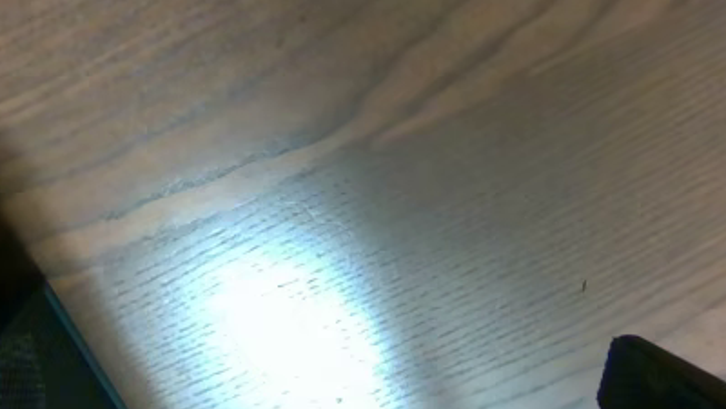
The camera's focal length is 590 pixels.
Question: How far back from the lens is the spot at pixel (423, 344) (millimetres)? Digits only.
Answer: 313

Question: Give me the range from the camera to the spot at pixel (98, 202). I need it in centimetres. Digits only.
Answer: 26.2

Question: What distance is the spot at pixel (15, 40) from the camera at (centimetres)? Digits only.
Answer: 23.2

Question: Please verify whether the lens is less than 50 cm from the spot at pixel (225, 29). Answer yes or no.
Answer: Yes.

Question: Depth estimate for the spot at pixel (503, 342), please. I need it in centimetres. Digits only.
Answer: 31.9

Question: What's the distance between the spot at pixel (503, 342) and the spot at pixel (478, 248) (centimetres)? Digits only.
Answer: 5.8

